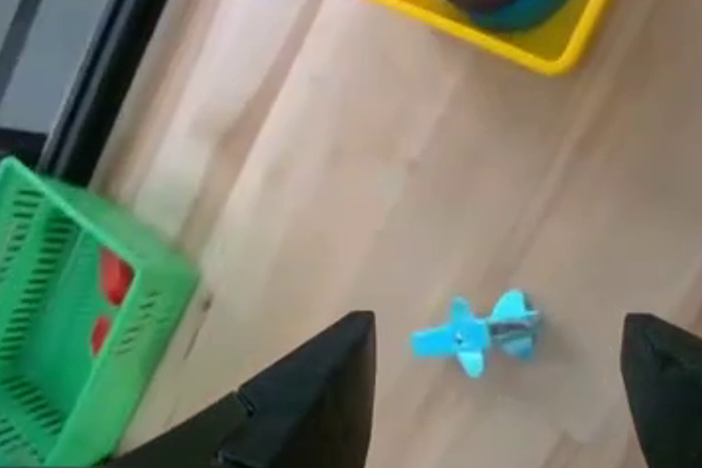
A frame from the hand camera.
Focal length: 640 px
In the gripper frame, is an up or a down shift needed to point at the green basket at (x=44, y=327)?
down
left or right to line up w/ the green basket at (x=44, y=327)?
left
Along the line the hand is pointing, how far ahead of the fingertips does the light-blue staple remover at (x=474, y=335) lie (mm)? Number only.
129
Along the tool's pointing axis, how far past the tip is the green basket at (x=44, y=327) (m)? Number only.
0.250
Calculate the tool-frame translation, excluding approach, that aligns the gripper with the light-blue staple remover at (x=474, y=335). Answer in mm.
2 right, 65 down
